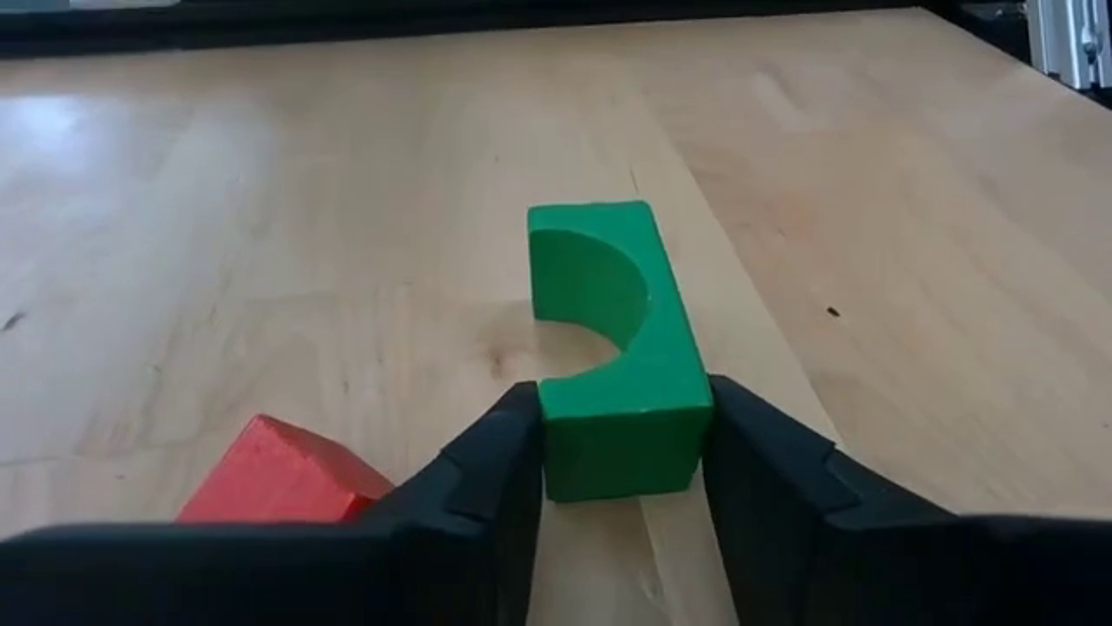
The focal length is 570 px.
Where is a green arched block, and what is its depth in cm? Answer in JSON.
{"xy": [628, 409], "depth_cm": 9.3}
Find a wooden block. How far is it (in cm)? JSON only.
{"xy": [287, 477], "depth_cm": 8.6}
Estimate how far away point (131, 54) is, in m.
0.274
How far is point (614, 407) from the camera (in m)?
0.093
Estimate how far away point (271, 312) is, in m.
0.150
